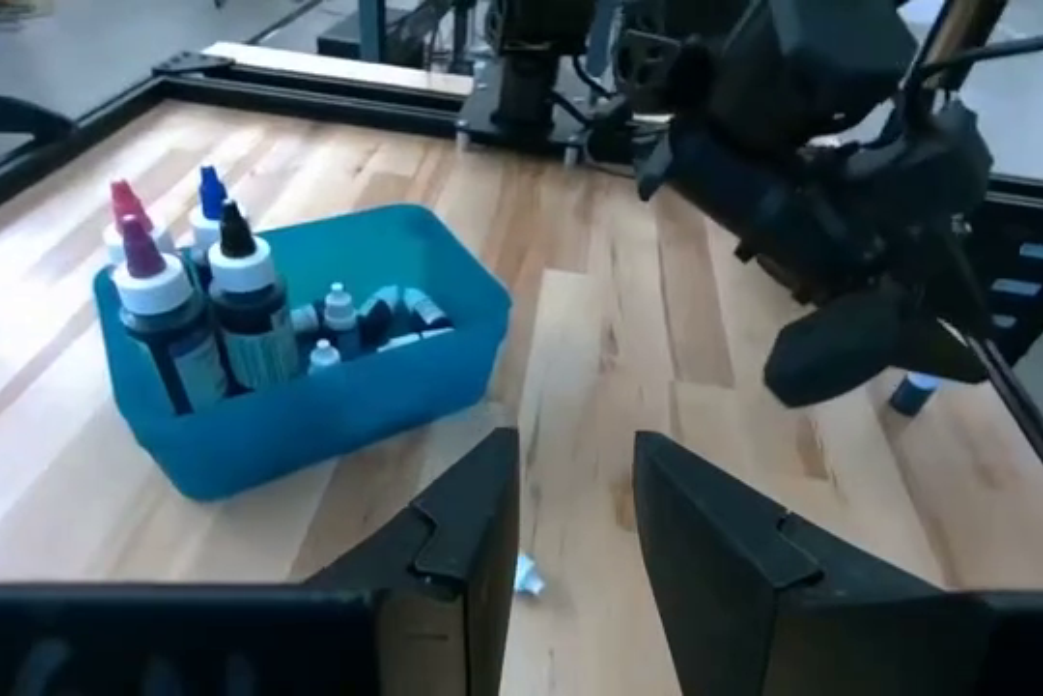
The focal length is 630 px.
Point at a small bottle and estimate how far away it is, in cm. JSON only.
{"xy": [167, 321], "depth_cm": 27.3}
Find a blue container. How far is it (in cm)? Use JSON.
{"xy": [223, 447], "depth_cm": 27.6}
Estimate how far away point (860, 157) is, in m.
0.309
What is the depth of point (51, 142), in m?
0.502
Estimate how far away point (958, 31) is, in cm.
39.7
